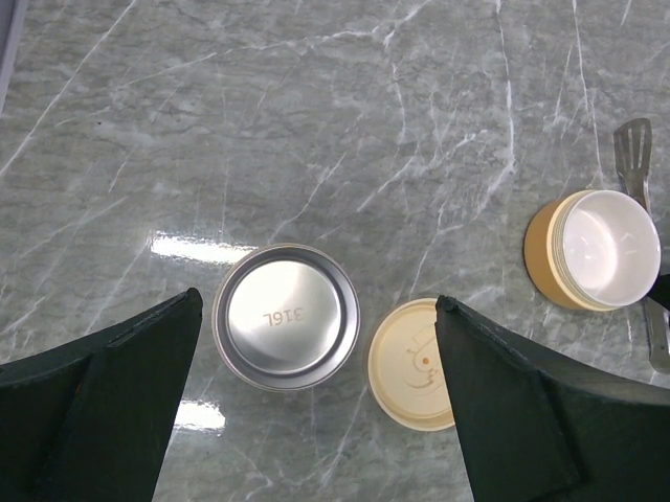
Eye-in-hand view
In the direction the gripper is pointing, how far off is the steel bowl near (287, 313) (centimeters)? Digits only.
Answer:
10
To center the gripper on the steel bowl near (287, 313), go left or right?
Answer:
left
